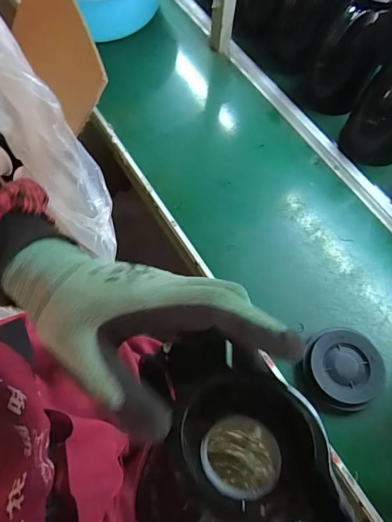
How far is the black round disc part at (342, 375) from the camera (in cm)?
57.1
